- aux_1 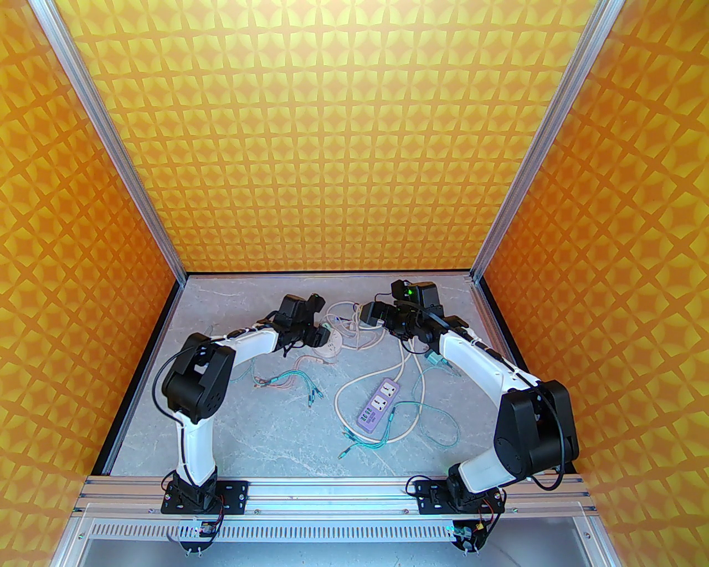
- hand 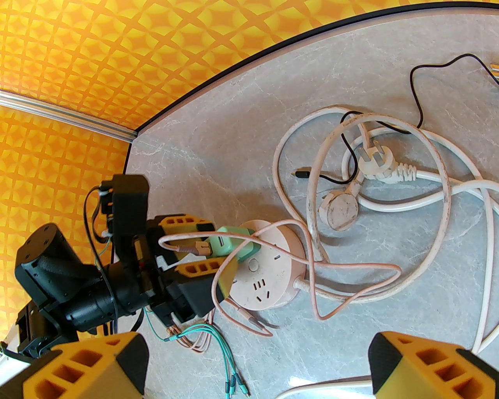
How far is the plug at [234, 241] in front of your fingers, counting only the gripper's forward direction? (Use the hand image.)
165 millimetres.

